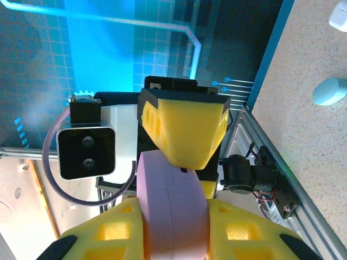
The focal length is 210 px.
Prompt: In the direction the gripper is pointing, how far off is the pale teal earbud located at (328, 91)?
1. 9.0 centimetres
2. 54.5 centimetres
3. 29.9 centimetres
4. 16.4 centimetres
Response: 3

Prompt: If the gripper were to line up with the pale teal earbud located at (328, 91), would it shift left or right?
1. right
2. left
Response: 1

